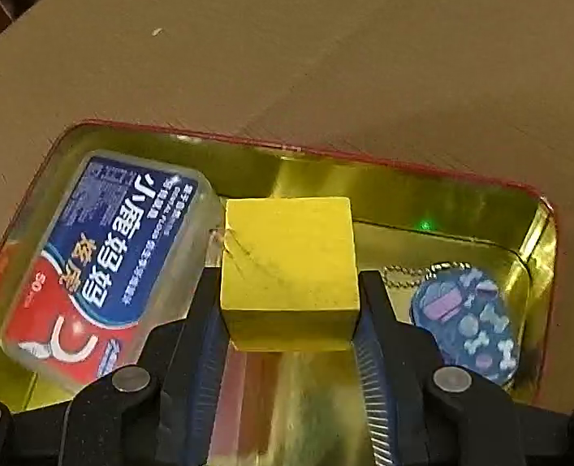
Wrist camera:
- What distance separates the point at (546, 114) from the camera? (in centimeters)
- approximately 19.7 centimeters
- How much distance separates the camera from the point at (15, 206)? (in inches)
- approximately 10.5 inches
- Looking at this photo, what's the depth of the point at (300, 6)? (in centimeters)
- approximately 26.4 centimeters
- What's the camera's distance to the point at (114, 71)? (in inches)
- approximately 11.3 inches
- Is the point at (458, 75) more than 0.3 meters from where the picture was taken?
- no
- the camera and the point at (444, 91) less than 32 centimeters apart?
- yes
